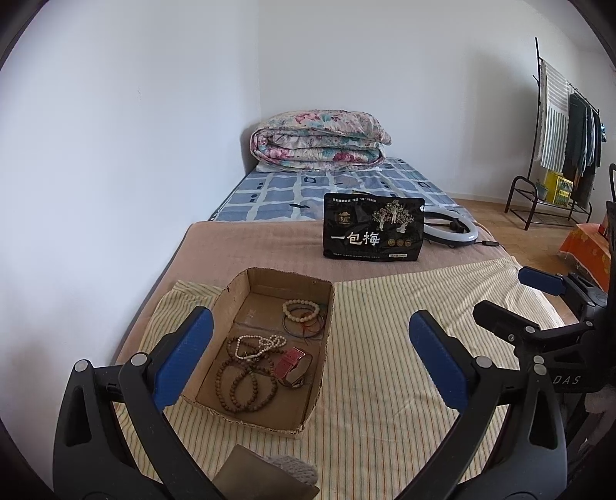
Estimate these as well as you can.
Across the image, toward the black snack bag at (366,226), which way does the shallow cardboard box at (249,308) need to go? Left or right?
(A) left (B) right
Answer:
B
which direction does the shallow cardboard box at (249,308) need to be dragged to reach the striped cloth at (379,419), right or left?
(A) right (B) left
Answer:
A
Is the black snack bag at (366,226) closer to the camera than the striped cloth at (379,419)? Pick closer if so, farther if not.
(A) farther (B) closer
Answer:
A
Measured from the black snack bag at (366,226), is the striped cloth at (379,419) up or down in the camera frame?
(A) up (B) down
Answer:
B
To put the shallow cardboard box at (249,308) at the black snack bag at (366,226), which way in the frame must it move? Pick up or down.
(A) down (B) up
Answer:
B
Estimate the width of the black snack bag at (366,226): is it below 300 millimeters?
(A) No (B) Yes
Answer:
B
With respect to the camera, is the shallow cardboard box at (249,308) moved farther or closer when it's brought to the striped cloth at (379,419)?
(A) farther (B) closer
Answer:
B
